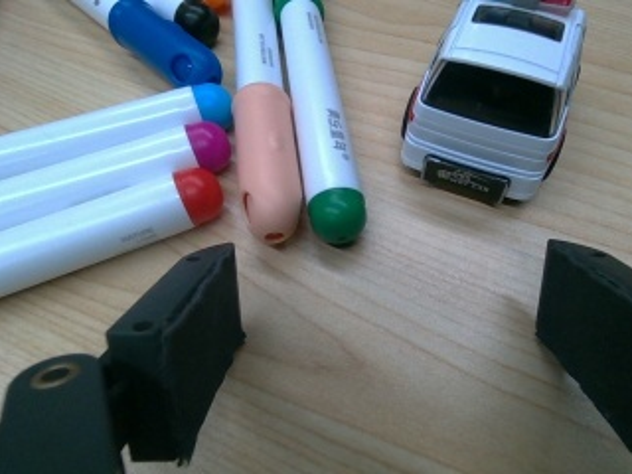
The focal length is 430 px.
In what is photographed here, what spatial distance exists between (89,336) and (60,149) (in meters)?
0.053

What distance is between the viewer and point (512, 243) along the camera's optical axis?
0.375 ft

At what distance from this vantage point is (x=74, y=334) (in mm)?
111

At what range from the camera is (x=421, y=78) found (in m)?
0.147

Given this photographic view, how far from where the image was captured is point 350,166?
0.364ft

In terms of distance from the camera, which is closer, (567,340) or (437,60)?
(567,340)

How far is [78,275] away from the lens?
119 mm

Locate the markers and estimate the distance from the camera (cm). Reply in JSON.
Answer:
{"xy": [83, 198], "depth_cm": 11.7}

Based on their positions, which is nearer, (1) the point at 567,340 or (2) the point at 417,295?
(1) the point at 567,340

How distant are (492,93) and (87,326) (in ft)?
0.381

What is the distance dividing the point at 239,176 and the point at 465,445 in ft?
0.274

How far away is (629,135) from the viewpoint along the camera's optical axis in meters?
0.129

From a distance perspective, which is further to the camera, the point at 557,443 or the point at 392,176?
the point at 392,176

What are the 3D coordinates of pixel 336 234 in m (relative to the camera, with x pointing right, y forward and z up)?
(0.005, 0.106, 0.001)

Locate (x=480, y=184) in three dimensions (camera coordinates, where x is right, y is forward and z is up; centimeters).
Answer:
(4.5, 11.4, 1.4)

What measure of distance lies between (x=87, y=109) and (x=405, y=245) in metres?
0.115

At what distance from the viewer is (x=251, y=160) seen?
0.366 ft

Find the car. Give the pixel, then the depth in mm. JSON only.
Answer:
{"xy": [496, 93], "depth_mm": 102}

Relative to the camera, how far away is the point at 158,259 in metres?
0.120
